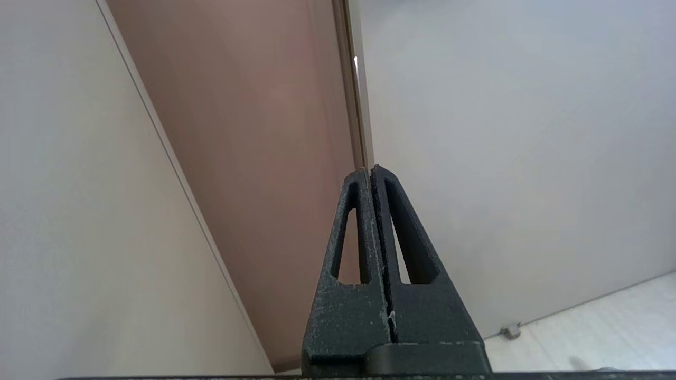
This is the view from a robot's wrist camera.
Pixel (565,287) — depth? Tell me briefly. From the lens, pixel (565,287) is about 85.8 cm away.
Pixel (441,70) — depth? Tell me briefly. From the lens, pixel (441,70) is about 49.7 cm away.
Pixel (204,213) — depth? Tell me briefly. From the lens, pixel (204,213) is about 66.2 cm away.
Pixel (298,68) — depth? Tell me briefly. From the lens, pixel (298,68) is about 56.3 cm away.
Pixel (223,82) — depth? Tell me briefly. From the lens, pixel (223,82) is about 55.1 cm away.
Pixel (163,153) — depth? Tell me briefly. From the lens, pixel (163,153) is about 46.2 cm away.
